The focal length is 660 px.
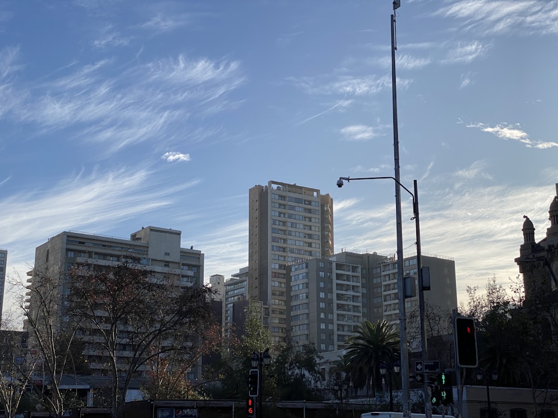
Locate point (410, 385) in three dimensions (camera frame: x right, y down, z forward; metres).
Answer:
(12.27, 16.42, 61.38)

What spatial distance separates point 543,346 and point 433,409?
11587 millimetres

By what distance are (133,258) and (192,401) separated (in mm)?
9506

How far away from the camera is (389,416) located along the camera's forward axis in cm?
2591

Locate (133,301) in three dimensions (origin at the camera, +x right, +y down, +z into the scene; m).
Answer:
(-8.08, 5.11, 36.56)

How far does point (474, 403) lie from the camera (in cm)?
4609

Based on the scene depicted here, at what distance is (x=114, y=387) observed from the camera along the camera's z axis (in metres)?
36.4

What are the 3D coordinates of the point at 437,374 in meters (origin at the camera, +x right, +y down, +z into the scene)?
(4.31, 4.49, 17.91)

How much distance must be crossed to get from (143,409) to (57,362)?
11.2m

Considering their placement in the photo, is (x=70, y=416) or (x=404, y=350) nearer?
(x=404, y=350)

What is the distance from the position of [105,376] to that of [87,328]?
2843 cm

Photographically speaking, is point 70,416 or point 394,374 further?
point 394,374

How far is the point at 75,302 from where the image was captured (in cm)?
3709

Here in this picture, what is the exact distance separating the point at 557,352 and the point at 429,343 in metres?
20.2

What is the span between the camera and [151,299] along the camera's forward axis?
39.8 meters

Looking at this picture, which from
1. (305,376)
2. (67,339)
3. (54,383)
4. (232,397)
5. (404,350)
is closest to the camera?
(404,350)

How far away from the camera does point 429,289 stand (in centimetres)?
1980

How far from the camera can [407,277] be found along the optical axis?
1934 cm

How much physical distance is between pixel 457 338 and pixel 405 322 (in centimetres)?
766

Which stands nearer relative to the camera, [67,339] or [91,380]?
[67,339]

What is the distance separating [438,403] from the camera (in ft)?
56.6

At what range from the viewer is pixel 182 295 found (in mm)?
39344

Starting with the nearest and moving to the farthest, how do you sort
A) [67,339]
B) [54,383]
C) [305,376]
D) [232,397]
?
[54,383] < [67,339] < [232,397] < [305,376]
